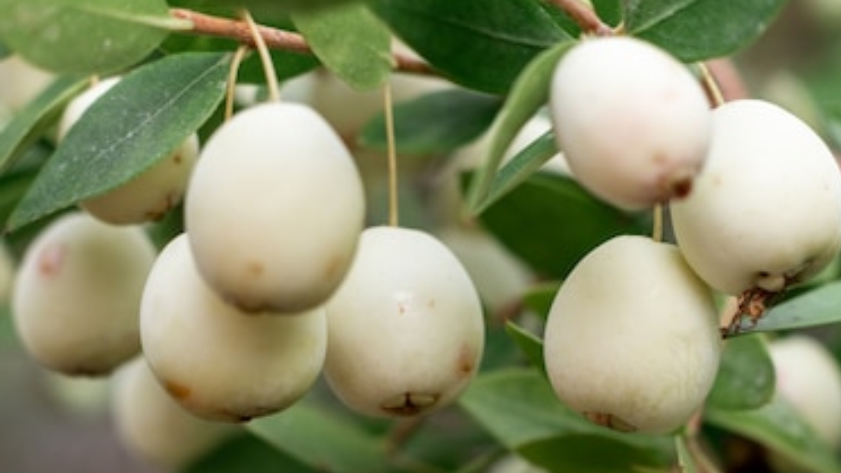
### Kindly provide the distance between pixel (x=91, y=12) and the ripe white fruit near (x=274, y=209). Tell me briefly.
23 millimeters or so.

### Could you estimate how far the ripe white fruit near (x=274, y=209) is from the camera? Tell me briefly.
The ripe white fruit near (x=274, y=209) sits about 141 millimeters away.

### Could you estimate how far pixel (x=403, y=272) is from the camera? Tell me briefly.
157 millimeters.

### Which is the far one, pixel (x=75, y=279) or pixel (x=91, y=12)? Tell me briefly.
Pixel (x=75, y=279) is the more distant one.

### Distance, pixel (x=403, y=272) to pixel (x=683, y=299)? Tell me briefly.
Looks like 17 millimeters.

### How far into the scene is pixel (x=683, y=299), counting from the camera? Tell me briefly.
That's 154 millimeters.

